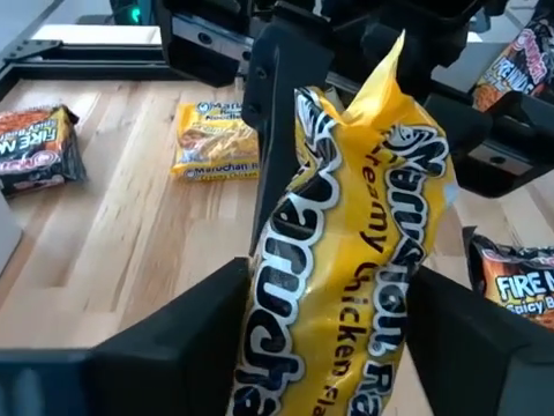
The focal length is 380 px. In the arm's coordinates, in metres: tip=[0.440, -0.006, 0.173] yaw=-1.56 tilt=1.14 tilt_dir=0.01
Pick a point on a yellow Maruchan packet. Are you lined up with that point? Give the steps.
Yellow Maruchan packet: pixel (344, 246)
Spot straight below the gripper: (326, 276)
Gap right in the image: about 0.001 m
Gap up in the image: about -0.013 m (measured in the arm's xy plane; from this camera angle, the point appears above the landing spot)
Image right, in the arm's axes = (cos(yaw), sin(yaw)) = (cos(-1.56), sin(-1.56)) = (0.011, -1.000)
Image up, in the arm's axes = (-sin(yaw), cos(yaw)) = (1.000, 0.011)
Move = gap right * image right + gap up * image up = 0.001 * (0.011, -1.000) + (-0.013) * (1.000, 0.011) = (-0.013, -0.001) m
Goal = tip + move = (0.440, -0.006) + (-0.013, -0.001) = (0.427, -0.007) m
Length of the move = sqrt((-0.013)^2 + (-0.001)^2) = 0.013 m
Lined up (within 0.02 m)? 0.013 < 0.02, so yes
